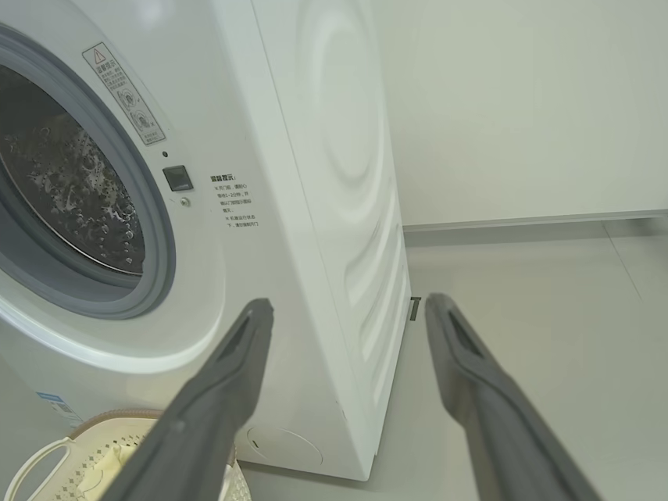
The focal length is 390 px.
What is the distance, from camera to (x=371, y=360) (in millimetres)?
538

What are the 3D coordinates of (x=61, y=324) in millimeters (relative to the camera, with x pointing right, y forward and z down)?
(-386, 546, 105)

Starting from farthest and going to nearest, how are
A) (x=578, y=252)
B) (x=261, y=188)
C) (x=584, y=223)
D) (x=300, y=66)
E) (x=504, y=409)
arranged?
(x=584, y=223) > (x=578, y=252) > (x=300, y=66) > (x=261, y=188) > (x=504, y=409)

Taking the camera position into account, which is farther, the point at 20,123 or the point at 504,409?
the point at 20,123

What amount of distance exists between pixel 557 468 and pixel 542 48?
32.36 inches

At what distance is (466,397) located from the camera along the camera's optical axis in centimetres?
7.8

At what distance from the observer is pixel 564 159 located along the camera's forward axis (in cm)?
77.7

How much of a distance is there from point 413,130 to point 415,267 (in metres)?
0.33

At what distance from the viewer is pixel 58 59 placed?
314 mm

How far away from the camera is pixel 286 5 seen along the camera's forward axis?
0.32 meters

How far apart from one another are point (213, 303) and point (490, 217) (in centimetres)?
70.0

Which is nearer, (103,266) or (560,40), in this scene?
(103,266)

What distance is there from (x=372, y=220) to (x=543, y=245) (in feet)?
1.91

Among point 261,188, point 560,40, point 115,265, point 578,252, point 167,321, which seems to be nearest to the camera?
point 261,188

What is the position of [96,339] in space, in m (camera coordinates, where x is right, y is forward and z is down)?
(-0.331, 0.539, 0.125)

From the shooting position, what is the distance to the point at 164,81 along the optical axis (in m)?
0.28

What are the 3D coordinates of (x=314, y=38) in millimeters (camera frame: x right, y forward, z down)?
(-18, 367, -202)

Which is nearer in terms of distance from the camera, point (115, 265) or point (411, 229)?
point (115, 265)

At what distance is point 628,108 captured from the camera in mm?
699

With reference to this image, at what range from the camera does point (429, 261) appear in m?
0.96

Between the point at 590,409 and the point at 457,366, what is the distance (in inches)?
24.95

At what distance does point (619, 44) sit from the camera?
0.65 metres

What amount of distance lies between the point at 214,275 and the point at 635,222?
1012 millimetres
